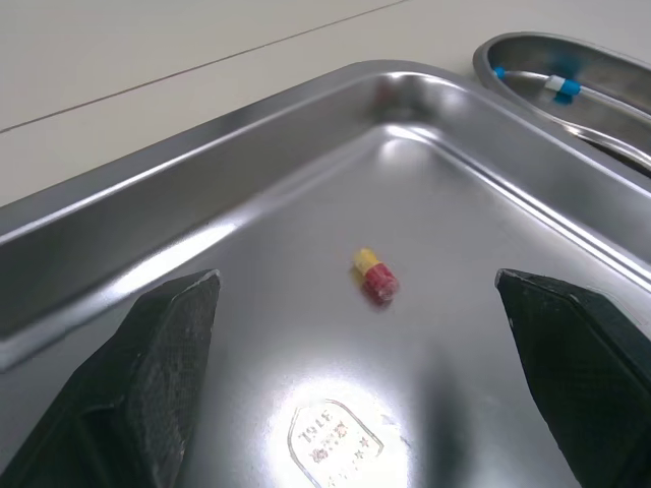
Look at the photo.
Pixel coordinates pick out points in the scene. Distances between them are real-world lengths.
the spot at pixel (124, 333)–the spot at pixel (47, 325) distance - 54 millimetres
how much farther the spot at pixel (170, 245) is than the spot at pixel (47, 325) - 21 millimetres
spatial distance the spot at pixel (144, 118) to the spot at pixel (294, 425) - 137 millimetres
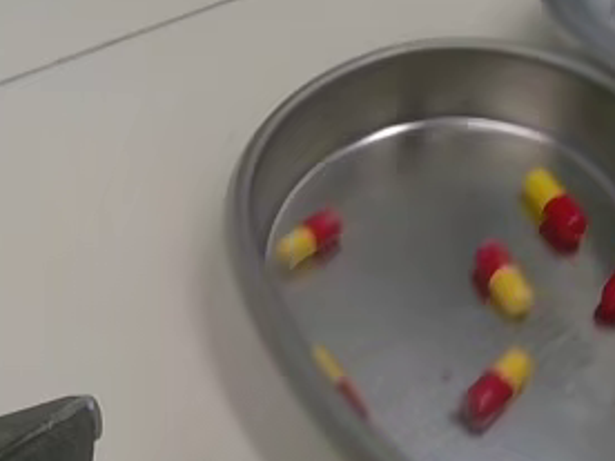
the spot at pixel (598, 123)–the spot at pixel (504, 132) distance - 26 millimetres
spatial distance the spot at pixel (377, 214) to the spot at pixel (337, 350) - 44 millimetres
